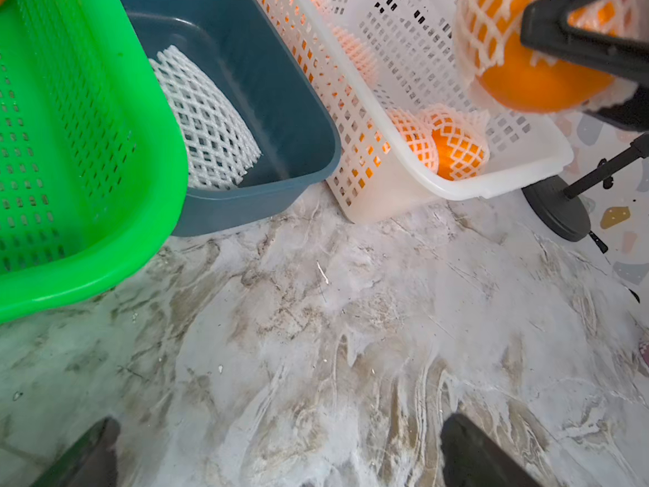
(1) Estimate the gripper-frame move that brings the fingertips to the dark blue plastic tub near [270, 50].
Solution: 0.007 m left, 0.067 m up and 0.279 m forward
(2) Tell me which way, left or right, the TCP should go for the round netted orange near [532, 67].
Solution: right
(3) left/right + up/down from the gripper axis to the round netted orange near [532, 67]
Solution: 0.115 m right and 0.071 m up
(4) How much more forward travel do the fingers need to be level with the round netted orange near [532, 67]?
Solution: 0.118 m
